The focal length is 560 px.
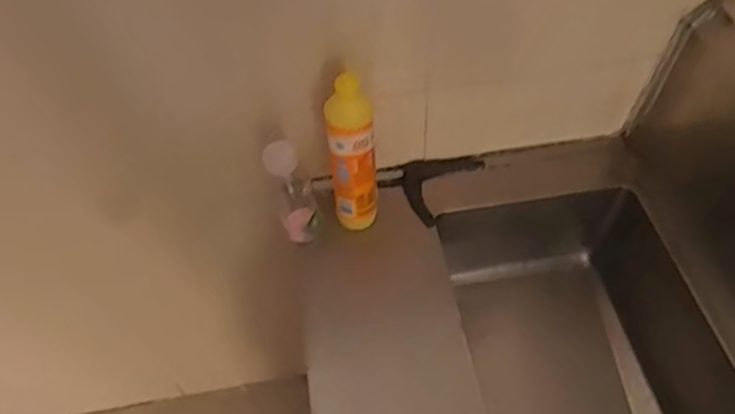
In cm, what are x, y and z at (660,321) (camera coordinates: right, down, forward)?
(46.0, 18.0, 88.7)

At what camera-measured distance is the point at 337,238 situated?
78.0 centimetres

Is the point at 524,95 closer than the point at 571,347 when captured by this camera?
Yes

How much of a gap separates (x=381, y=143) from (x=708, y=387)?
599 millimetres

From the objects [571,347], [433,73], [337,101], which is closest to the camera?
[337,101]

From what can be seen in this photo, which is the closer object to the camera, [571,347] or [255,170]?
[255,170]

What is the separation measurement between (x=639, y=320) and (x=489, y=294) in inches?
9.36

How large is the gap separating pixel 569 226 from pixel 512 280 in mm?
137

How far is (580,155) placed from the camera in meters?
0.846

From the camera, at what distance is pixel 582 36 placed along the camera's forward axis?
0.681 meters

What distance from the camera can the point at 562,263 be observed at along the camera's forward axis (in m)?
0.951

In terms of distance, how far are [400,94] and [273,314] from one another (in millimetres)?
499

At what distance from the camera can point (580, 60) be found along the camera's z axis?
0.711 m

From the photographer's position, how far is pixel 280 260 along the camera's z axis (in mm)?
961

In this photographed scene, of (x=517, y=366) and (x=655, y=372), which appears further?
(x=517, y=366)

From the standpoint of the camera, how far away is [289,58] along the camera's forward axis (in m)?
0.730

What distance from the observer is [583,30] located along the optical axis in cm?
67.3

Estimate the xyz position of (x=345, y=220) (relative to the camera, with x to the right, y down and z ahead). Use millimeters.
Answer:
(-30, 18, 756)

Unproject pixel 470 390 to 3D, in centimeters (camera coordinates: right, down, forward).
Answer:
(12.9, 22.9, 70.7)

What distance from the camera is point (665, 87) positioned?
0.751 metres

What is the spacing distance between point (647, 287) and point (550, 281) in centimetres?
14.9

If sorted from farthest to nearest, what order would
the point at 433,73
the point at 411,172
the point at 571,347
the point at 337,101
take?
the point at 571,347
the point at 411,172
the point at 433,73
the point at 337,101

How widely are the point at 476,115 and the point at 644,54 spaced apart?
22.6cm
